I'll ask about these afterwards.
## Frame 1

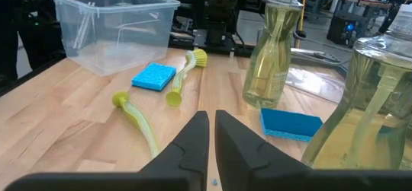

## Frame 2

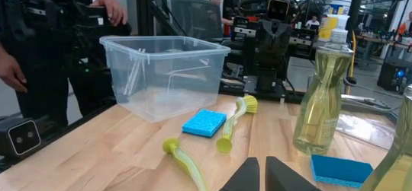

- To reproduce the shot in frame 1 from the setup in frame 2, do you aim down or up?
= down
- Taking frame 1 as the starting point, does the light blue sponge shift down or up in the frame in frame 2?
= down
